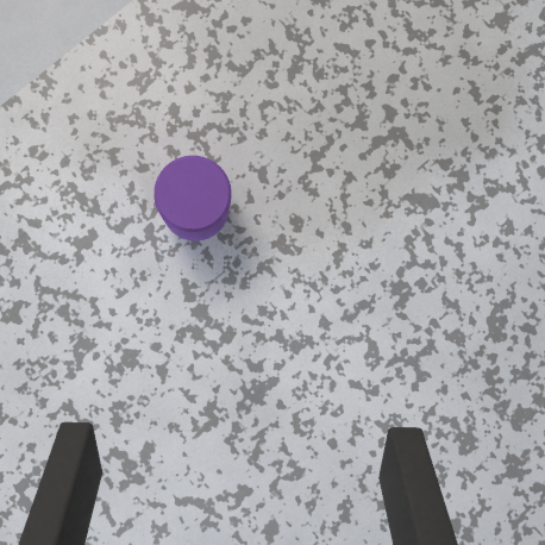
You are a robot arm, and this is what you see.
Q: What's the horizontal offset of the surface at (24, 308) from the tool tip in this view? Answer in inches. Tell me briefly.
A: Looks like 3 in left.
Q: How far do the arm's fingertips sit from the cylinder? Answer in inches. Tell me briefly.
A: The cylinder is 3 in away.
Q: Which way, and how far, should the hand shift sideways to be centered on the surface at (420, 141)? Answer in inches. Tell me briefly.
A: About 3 in right.
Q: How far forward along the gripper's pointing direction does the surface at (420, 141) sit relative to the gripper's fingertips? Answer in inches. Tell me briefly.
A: Something like 5 in.
